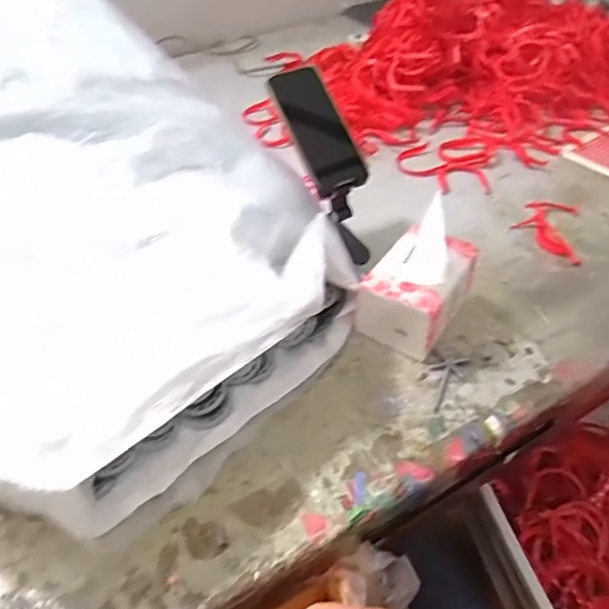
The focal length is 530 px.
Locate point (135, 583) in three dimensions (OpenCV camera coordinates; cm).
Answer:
(-14.4, 23.7, 44.8)

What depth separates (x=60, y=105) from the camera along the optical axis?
0.608 meters

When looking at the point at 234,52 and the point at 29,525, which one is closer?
the point at 29,525

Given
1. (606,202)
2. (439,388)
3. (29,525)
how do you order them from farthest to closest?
1. (606,202)
2. (439,388)
3. (29,525)

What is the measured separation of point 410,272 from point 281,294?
152mm

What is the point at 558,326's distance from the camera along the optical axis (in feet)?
2.091

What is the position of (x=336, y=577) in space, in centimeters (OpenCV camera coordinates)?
(3.0, 24.8, 47.9)

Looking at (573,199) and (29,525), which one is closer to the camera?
(29,525)

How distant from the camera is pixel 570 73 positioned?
102.2cm

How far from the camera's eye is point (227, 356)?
462mm

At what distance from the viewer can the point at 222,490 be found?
20.01 inches

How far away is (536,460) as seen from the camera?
2.622 feet

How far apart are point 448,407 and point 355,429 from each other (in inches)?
4.11

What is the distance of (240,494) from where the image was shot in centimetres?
50.5

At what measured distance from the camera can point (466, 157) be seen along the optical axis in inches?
36.07

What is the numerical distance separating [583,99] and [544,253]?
1.580 ft

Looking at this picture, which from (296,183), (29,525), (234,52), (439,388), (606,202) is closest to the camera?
(29,525)

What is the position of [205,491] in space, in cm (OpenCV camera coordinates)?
(-9.5, 18.0, 50.7)

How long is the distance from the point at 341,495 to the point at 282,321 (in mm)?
174

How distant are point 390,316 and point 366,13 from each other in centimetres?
125.2

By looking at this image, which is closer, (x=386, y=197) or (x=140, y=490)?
(x=140, y=490)

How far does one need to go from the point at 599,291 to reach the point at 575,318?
7.6 centimetres

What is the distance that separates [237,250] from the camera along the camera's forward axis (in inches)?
20.37
